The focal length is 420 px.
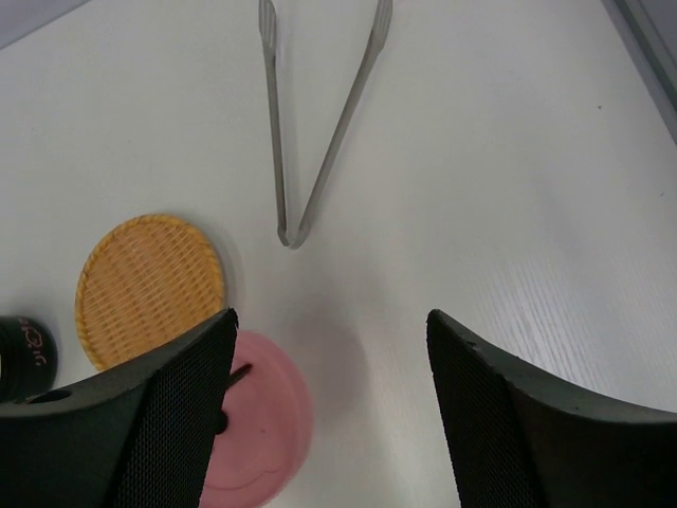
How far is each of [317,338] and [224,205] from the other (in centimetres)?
17.0

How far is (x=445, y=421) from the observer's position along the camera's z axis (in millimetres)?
124

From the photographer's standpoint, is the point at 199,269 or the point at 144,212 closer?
the point at 199,269

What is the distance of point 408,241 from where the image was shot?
1.249ft

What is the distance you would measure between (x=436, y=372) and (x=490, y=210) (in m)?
0.262

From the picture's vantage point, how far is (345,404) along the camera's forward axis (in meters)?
0.374

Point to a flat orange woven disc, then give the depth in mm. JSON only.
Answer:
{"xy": [149, 284], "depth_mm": 435}

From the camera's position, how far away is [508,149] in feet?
1.215

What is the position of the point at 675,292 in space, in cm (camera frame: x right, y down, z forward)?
(26.4, 2.7, 32.1)

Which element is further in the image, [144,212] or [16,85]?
[16,85]

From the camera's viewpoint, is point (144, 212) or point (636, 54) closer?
point (636, 54)

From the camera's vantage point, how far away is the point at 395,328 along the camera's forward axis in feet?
1.221

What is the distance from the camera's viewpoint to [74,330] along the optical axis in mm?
462

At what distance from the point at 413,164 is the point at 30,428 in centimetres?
37.3

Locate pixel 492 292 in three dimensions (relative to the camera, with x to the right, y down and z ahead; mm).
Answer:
(132, 30, 356)

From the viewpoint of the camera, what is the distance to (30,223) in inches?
19.72

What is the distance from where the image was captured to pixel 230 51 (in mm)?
464

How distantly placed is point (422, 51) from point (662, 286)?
296 millimetres
